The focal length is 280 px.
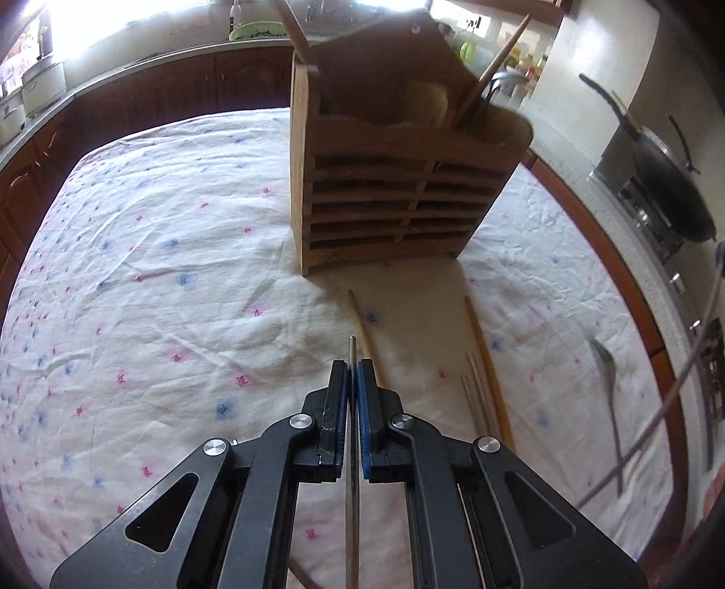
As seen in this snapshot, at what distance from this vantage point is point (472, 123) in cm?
16.5

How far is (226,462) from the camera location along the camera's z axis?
0.06m

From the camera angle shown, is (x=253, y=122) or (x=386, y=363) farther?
(x=253, y=122)

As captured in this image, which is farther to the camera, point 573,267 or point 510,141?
point 573,267

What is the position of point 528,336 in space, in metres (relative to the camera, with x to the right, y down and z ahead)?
(0.153, 0.033, 0.202)

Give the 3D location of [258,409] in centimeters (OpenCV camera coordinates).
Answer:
(-5.1, 6.3, 14.4)

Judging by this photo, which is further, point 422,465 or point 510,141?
point 510,141

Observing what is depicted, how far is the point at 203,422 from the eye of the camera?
5.21 inches

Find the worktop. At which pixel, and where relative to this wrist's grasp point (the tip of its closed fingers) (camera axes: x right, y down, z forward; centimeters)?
(159, 272), offset (-14.4, -5.4, 4.7)

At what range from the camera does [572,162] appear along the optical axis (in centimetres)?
40.5

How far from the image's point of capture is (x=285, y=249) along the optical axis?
0.681ft

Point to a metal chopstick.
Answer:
(351,351)

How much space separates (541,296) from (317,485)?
0.25 meters

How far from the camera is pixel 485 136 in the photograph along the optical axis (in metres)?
0.16

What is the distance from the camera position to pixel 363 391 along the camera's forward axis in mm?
96

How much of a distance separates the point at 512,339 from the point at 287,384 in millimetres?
175

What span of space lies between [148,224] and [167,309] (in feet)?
0.33

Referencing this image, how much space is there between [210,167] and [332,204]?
19.4 centimetres

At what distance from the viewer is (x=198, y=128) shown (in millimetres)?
300
